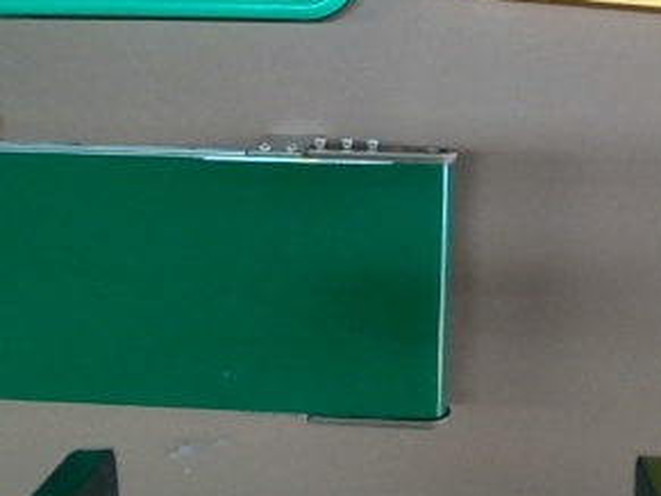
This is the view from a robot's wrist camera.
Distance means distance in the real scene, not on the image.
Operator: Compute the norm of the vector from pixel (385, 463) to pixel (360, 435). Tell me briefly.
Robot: About 0.026 meters, straight-line.
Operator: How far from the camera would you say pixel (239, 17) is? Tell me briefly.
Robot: Roughly 0.538 meters.
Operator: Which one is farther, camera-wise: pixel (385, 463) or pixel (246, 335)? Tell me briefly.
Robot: Pixel (385, 463), I'd say.
